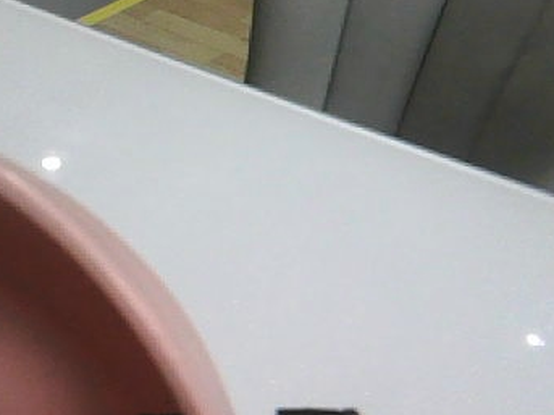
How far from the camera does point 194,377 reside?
0.283 feet

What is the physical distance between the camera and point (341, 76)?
1144mm

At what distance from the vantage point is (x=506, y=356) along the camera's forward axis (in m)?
0.48

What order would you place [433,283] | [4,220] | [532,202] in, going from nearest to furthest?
1. [4,220]
2. [433,283]
3. [532,202]

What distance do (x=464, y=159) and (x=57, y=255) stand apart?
103.6 centimetres

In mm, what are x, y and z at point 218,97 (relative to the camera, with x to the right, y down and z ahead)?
(-49, -91, 669)

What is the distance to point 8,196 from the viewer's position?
0.288 feet

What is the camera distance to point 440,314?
496mm

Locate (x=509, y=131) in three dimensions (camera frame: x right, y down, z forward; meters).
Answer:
(0.295, -0.095, 1.045)

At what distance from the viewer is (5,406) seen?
14.5 cm

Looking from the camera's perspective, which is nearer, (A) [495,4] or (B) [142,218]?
(B) [142,218]

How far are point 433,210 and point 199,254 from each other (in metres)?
0.19

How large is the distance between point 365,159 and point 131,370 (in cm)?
51.5

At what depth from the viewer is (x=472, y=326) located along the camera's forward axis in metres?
0.49

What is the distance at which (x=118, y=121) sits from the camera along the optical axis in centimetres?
61.3

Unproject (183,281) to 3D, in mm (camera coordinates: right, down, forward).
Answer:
(-57, 45, 479)

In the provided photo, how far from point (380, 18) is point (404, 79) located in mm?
92

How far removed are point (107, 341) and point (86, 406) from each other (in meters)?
0.02

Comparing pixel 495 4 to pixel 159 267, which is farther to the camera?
pixel 495 4

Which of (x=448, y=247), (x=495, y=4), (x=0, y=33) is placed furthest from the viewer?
(x=495, y=4)

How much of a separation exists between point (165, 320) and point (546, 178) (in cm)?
98.6

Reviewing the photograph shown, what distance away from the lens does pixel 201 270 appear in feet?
1.61
